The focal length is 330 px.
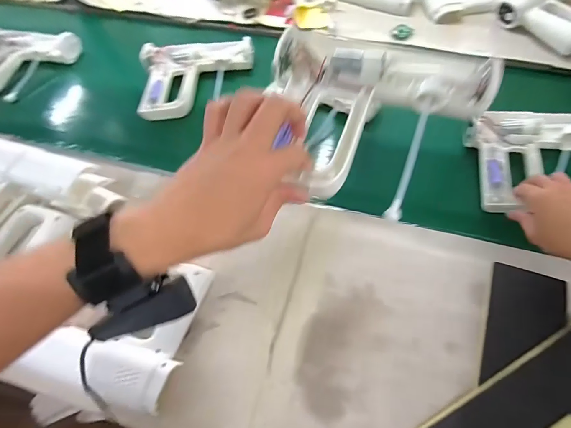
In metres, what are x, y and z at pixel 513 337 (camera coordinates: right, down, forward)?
(0.279, 0.152, 0.380)

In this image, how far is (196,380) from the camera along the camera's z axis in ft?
1.406

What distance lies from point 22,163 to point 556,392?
29.72 inches

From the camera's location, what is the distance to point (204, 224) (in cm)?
22.7

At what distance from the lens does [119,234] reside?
0.748ft

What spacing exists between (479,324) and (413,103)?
0.944 ft

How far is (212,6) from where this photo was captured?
824 millimetres

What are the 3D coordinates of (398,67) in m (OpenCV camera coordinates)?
(0.113, -0.146, 0.319)

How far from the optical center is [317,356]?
420 mm

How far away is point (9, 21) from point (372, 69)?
129.9 centimetres

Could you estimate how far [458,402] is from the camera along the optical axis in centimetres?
35.6

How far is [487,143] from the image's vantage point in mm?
515

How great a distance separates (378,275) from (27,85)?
82.8 centimetres

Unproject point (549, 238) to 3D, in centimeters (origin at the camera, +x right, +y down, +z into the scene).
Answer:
(31.5, 2.9, 36.6)

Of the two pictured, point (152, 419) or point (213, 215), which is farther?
point (152, 419)

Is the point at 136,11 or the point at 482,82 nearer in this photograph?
the point at 482,82

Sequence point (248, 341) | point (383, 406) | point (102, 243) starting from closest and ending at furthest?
1. point (102, 243)
2. point (383, 406)
3. point (248, 341)

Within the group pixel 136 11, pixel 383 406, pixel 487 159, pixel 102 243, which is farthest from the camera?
pixel 136 11

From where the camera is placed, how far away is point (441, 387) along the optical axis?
0.372 m

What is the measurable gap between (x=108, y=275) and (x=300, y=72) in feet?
0.866

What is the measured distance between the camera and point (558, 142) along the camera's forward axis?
48.3cm

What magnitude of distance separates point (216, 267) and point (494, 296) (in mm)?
379

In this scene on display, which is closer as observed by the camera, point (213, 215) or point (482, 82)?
point (213, 215)
